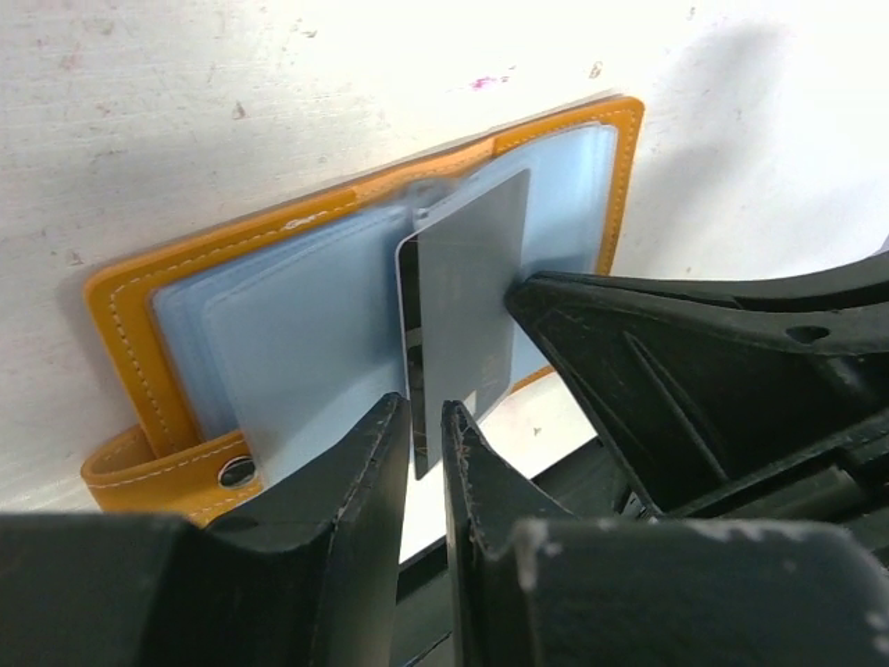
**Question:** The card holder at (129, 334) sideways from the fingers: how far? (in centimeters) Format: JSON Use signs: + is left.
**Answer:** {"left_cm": 5.8}

